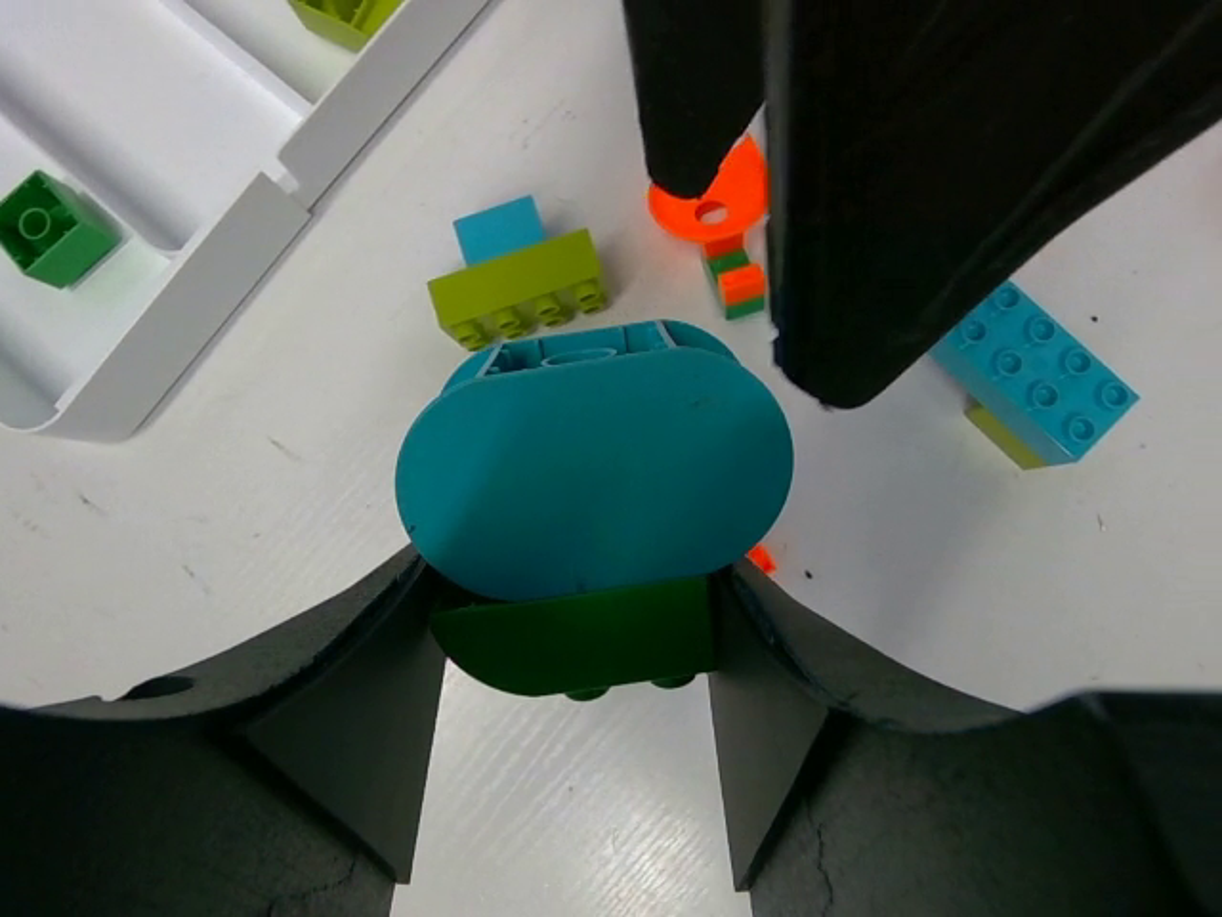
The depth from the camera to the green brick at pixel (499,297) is 10.9 in.
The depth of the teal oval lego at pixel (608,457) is 4.6 in.
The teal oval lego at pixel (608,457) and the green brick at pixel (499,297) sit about 6.9 in from each other.
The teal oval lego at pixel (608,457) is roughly 2.4 in across.
